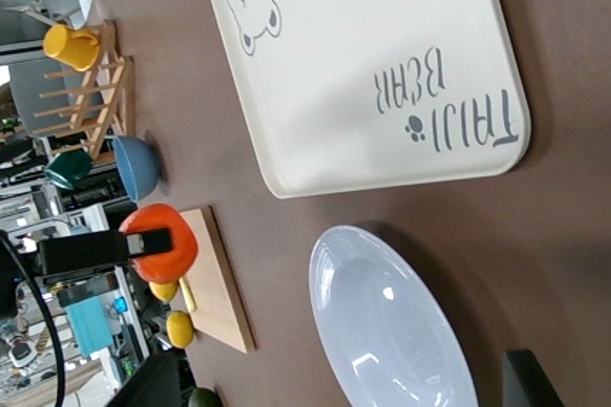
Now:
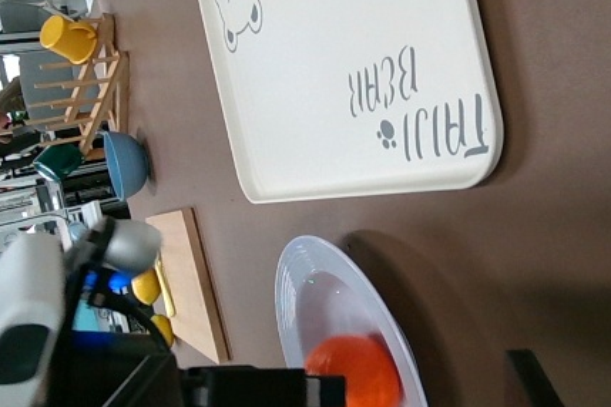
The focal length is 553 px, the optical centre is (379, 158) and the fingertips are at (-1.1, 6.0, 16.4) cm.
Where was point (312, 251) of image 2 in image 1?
[348, 239]
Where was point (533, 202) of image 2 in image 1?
[560, 184]
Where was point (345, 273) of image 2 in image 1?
[381, 258]
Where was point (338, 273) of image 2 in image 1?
[373, 258]
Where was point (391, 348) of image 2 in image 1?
[430, 322]
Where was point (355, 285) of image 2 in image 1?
[391, 268]
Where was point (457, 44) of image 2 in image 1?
[483, 45]
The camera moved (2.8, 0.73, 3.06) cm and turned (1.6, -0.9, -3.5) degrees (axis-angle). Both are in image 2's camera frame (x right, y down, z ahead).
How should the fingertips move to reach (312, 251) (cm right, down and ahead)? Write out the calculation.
Match in image 1: (348, 239)
Lens distortion: small
With the camera's turn undone = (348, 239) rotated by (-1.6, 0.9, 3.5) degrees = (351, 253)
Disparity in x = 351 - 312 = 39 px
Pixels from centre = 351 - 379 = -28 px
Depth = (focal length × move right - pixels from centre × move ahead) / disparity = (553 × 2.8 - (-28) × 3.06) / 39 = (1548.4 - (-85.68)) / 39 = 1634.08 / 39 = 41.9 cm
Right of the camera = (x - centre x) × depth / focal length = (312 - 379) × 41.9 / 553 = -5.1 cm
Down from the camera = (y - centre y) × depth / focal length = (251 - 158) × 41.9 / 553 = 7.0 cm
Offset = (right, down, depth) - fingertips = (-5.1, 7.0, 41.9) - (-1.1, 6.0, 16.4) = (-4.0, 1.0, 25.5) cm
Is that point where the fingertips would close? no
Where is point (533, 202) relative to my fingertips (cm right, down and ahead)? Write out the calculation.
Match in image 1: (560, 184)
Lens distortion: small
With the camera's turn undone = (560, 184) rotated by (-1.6, 0.9, 3.5) degrees = (568, 211)
Disparity in x = 568 - 533 = 35 px
Pixels from centre = 568 - 379 = 189 px
Depth = (focal length × move right - pixels from centre × move ahead) / disparity = (553 × 2.8 - 189 × 3.06) / 35 = (1548.4 - 578.34) / 35 = 970.06 / 35 = 27.7 cm
Right of the camera = (x - centre x) × depth / focal length = (533 - 379) × 27.7 / 553 = 7.7 cm
Down from the camera = (y - centre y) × depth / focal length = (202 - 158) × 27.7 / 553 = 2.2 cm
Offset = (right, down, depth) - fingertips = (7.7, 2.2, 27.7) - (-1.1, 6.0, 16.4) = (8.8, -3.8, 11.3) cm
Is that point where the fingertips would close? no
